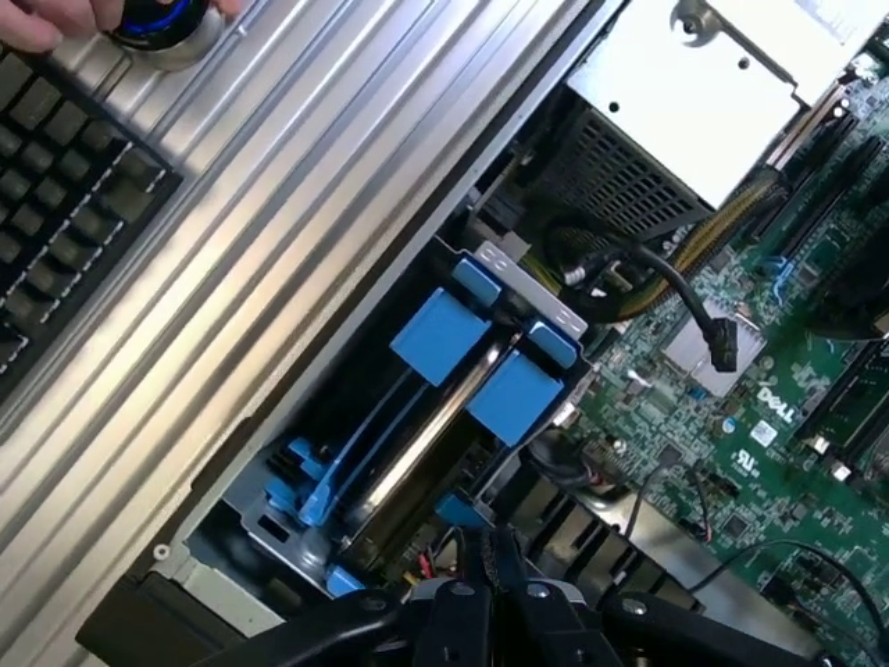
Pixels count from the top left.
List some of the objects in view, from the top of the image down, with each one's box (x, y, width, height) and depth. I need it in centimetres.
- black keyboard: [0, 46, 181, 354], 29.6 cm
- green motherboard: [571, 79, 318, 567], 32.0 cm
- black cable connector: [703, 318, 36, 54], 24.2 cm

